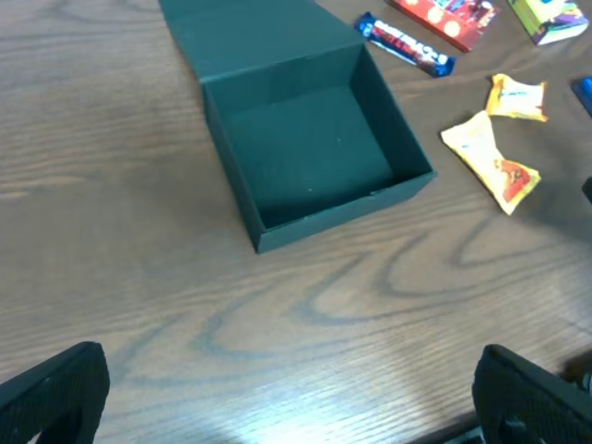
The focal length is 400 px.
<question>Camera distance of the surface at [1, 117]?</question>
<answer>Approximately 462 millimeters</answer>
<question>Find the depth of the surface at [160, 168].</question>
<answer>Approximately 468 millimeters</answer>
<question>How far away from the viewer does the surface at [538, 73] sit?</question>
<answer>Approximately 593 millimeters</answer>
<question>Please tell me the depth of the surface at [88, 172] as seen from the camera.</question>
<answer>Approximately 455 millimeters</answer>
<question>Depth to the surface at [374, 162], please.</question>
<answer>Approximately 506 millimeters</answer>
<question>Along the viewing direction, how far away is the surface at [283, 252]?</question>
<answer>Approximately 456 millimeters</answer>
